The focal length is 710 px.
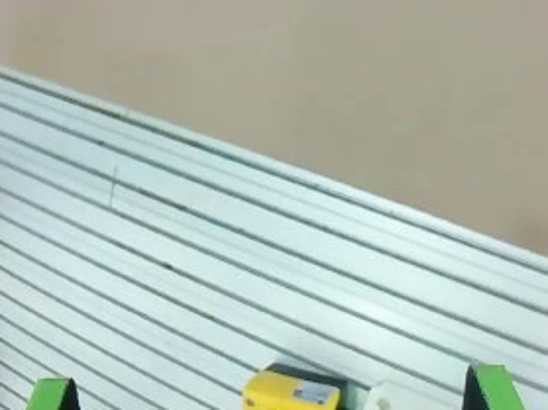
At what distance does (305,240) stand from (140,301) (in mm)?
191

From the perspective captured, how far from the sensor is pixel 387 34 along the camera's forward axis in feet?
1.279

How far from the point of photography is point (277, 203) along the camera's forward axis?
595 millimetres

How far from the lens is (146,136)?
64.0cm

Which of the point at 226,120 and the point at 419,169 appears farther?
the point at 226,120

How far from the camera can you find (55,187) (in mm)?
702

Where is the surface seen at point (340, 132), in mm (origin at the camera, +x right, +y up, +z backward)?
(39, 42, -414)

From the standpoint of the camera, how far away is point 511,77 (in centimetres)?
36.5

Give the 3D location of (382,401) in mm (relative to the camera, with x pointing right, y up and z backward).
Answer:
(90, -164, -578)

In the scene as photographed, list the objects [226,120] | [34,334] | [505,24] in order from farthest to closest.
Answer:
[34,334] > [226,120] > [505,24]

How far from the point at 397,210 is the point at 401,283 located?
59mm

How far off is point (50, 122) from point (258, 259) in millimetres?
258

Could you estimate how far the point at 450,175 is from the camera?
1.282 feet

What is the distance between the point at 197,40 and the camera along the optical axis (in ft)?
1.452

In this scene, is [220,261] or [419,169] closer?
[419,169]

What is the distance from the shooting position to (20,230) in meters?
0.736

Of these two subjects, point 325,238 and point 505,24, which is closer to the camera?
point 505,24

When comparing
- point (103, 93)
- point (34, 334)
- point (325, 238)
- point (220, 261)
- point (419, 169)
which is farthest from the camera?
point (34, 334)

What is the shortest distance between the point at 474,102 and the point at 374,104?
0.190 feet

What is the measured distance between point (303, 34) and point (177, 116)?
10.3cm

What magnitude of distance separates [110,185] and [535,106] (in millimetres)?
425

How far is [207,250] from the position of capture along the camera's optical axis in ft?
2.082

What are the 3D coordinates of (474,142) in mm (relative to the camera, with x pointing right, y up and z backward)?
(110, 34, -382)
